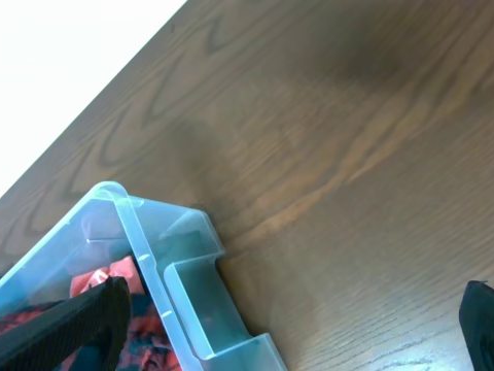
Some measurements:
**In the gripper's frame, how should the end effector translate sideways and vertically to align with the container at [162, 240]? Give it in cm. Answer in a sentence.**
The sideways and vertical offset from the gripper's axis to the container at [162, 240] is 12.8 cm to the left and 10.9 cm down.

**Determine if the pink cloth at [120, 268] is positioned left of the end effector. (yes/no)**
Yes

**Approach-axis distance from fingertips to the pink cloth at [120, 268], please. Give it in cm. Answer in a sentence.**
Ignoring sideways offset, the pink cloth at [120, 268] is ahead of the fingertips along the gripper's pointing direction by 23.2 cm.

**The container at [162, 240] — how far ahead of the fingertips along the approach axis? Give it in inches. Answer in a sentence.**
Counting only the direction the gripper points, the container at [162, 240] is ahead of the jaw tips by 7.6 in.

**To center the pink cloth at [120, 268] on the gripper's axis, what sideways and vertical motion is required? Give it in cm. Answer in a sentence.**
The sideways and vertical offset from the gripper's axis to the pink cloth at [120, 268] is 20.1 cm to the left and 17.4 cm down.

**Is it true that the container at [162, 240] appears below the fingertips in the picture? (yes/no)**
No.

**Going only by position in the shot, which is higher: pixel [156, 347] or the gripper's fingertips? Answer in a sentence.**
In the shot, the gripper's fingertips appear higher than pixel [156, 347].

